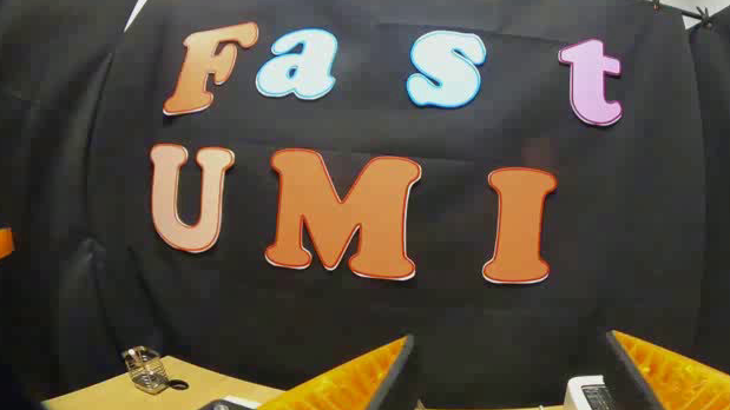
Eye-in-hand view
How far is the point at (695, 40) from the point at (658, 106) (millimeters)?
430 mm
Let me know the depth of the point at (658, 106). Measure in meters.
0.785 m
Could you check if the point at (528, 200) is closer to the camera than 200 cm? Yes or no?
yes
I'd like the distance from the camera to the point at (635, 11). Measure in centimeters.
82.8 cm
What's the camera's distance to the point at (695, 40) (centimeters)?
79.3 cm
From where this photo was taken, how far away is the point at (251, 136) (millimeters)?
924 mm
